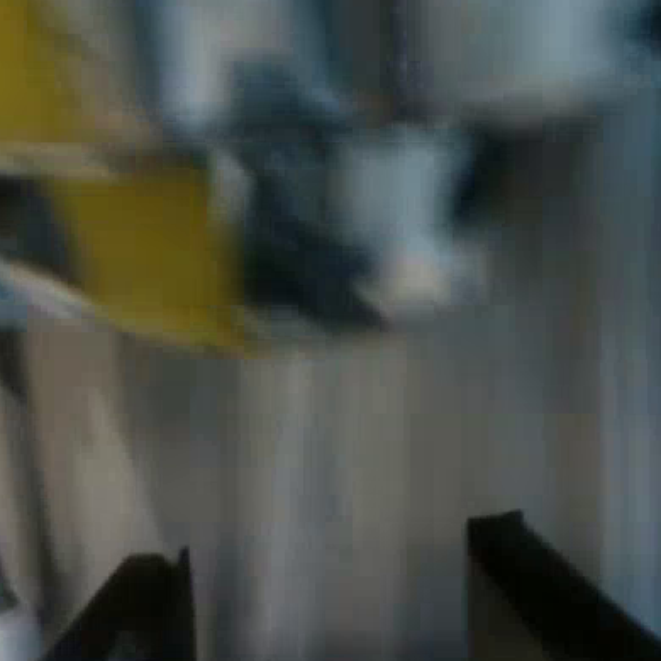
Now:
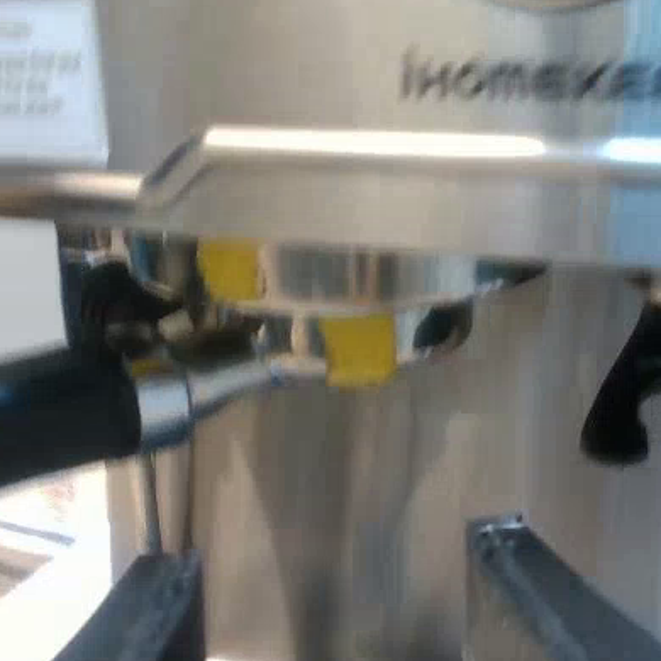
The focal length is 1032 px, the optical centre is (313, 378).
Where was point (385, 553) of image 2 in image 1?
[354, 536]
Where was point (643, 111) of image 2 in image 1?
out of view
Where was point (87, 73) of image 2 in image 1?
out of view
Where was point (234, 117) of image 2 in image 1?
out of view
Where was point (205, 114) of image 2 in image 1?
out of view
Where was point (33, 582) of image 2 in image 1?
out of view
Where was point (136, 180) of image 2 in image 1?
out of view
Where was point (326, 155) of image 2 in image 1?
out of view
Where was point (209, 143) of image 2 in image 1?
out of view
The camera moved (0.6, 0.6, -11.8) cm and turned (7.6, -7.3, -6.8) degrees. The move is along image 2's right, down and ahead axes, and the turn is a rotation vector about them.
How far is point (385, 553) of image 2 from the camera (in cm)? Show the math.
Same point in image 1: (354, 536)
Lens distortion: small
With the camera's turn undone = (354, 536) rotated by (-7.6, 7.3, 6.8) degrees = (462, 695)
Parallax in y = 695 - 553 = 142 px
Pixels from centre = 695 - 378 = 317 px
Depth = (focal length * move down - pixels from centre * move ahead) / parallax = (1032 * 0.6 - 317 * (-11.8)) / 142 = (619.2 - (-3740.6)) / 142 = 4359.8 / 142 = 30.7 cm
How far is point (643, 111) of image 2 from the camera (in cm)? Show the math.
Same point in image 1: out of view, so can't triangulate
Depth ≈ 13.9 cm
